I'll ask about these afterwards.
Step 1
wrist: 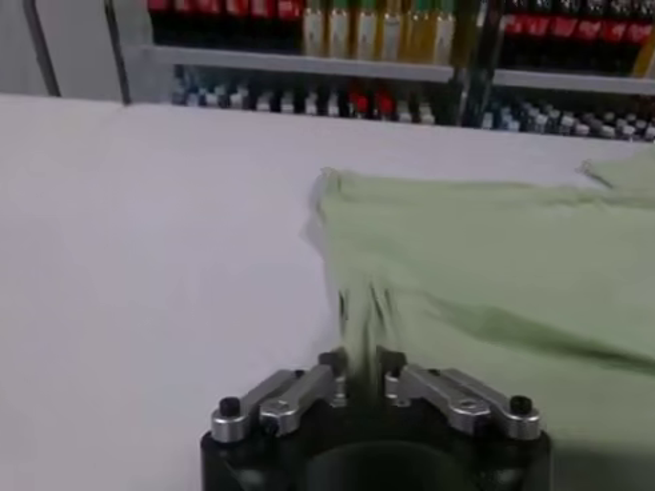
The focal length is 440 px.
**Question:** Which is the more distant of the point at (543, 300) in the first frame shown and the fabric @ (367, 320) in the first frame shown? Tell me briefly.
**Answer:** the point at (543, 300) in the first frame shown

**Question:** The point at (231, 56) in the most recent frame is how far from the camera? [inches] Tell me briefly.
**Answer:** 48.6 in from the camera.

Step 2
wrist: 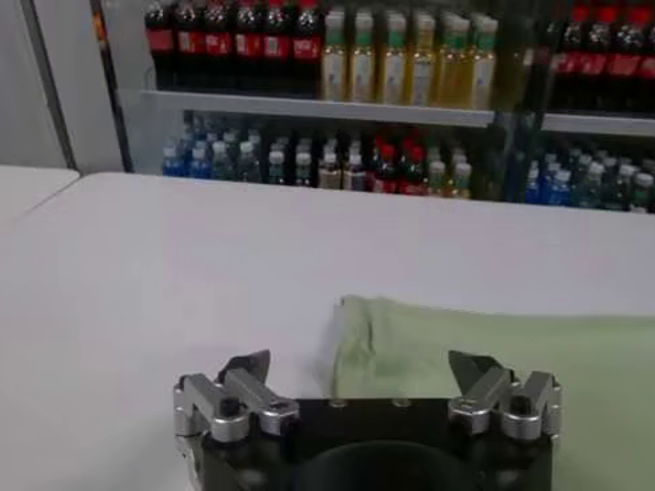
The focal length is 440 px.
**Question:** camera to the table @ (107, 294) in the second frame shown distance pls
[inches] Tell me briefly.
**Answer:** 12.0 in.

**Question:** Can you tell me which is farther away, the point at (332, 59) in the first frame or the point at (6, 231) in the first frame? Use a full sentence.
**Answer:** The point at (332, 59) in the first frame is more distant.

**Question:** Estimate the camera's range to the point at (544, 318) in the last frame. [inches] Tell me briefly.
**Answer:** It's about 11.9 in away.

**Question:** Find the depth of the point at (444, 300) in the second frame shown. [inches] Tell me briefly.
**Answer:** Somewhere near 12.4 in.

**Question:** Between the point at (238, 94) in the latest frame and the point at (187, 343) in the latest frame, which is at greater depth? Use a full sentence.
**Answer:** That would be the point at (238, 94) in the latest frame.

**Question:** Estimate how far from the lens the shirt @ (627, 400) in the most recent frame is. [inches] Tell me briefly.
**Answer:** Estimated at 9.7 in.

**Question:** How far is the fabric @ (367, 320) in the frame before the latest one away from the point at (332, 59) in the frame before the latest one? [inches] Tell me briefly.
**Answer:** Straight line: 43.8 in.

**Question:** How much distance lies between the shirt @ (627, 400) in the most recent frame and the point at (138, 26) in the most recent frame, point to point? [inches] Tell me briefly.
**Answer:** It comes to 50.0 in.

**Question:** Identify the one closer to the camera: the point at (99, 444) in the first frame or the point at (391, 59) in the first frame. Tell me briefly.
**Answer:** Looks like the point at (99, 444) in the first frame.

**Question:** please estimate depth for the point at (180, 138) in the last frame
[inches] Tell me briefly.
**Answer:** 51.3 in, roughly.

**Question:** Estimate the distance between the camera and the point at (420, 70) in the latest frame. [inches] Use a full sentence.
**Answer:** The camera is 42.5 in from the point at (420, 70) in the latest frame.

